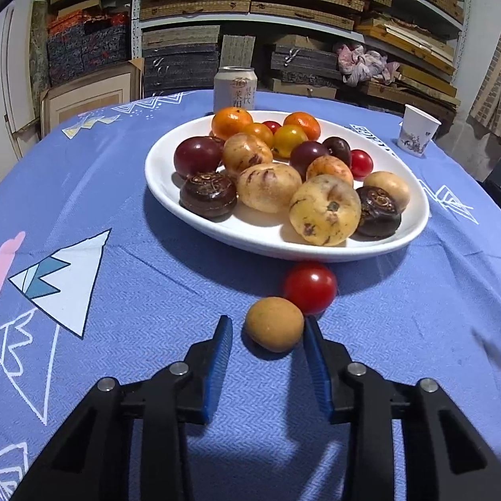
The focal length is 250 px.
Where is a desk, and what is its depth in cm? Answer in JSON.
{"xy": [119, 279], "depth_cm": 14.1}
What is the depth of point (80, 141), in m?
0.279
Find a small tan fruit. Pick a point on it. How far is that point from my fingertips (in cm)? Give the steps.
Where the fingertips would meet: at (266, 326), depth ≈ 13.1 cm
Small tan fruit: at (274, 324), depth ≈ 11.3 cm
Ahead = object depth - fingertip depth = 11.3 - 13.1 = -1.8 cm
Right of the fingertips ≈ 0.4 cm
Down from the fingertips ≈ -0.6 cm
Distance = sqrt(ahead^2 + right^2 + down^2) = sqrt((-1.8)^2 + 0.4^2 + (-0.6)^2) = 1.9 cm
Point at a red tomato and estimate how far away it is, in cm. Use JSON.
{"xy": [310, 288], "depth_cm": 12.7}
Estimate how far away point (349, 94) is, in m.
1.095
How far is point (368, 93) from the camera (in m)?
0.984
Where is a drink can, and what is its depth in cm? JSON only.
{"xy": [235, 94], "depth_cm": 29.3}
